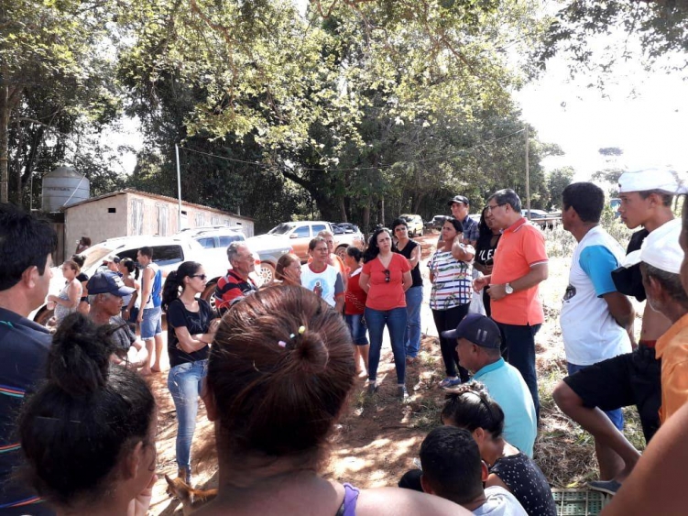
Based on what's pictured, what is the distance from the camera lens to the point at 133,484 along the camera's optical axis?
1457 mm

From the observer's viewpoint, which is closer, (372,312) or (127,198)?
(372,312)

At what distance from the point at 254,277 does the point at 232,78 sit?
144 inches

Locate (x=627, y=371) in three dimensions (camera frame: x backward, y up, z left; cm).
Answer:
(-283, -63, -158)

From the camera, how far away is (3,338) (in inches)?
69.8

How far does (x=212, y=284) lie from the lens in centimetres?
1052

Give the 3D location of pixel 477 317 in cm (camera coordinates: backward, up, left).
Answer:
(-328, -38, -86)

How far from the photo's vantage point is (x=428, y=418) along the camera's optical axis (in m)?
5.07

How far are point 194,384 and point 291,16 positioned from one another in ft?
21.7

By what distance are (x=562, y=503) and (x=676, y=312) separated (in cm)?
166

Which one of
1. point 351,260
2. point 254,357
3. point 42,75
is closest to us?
point 254,357

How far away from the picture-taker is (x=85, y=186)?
25.3 meters

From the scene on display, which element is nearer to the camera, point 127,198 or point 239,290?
point 239,290

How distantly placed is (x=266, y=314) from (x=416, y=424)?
420 cm

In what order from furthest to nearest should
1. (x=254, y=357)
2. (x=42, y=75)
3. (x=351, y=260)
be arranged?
(x=42, y=75), (x=351, y=260), (x=254, y=357)

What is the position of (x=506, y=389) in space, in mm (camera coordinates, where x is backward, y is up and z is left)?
(-2904, -755, -928)

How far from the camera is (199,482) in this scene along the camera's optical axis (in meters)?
4.24

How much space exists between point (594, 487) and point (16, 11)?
9831 mm

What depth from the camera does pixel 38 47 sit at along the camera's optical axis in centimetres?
1066

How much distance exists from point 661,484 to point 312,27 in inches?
379

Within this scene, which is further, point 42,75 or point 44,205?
point 44,205

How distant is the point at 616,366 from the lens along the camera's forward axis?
9.46 ft

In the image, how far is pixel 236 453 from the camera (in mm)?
1131
